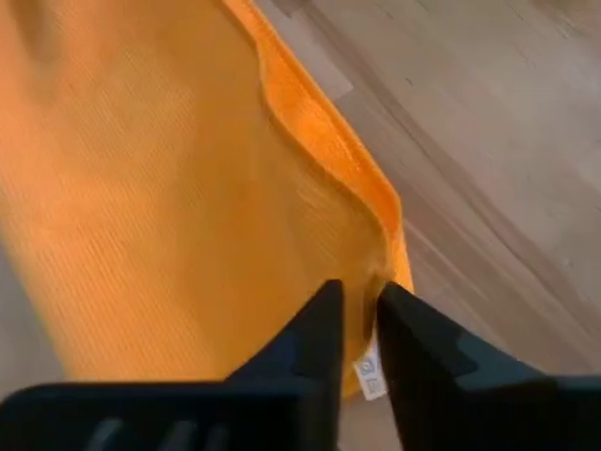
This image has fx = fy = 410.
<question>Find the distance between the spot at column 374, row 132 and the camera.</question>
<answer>0.174 metres</answer>
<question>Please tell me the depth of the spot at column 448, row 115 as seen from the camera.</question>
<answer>0.171 metres</answer>
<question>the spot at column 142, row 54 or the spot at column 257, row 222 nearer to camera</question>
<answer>the spot at column 257, row 222</answer>
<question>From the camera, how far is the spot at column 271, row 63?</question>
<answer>0.174 metres</answer>
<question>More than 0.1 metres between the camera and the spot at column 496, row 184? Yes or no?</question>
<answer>yes</answer>
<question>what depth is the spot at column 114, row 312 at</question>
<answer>0.164 metres</answer>
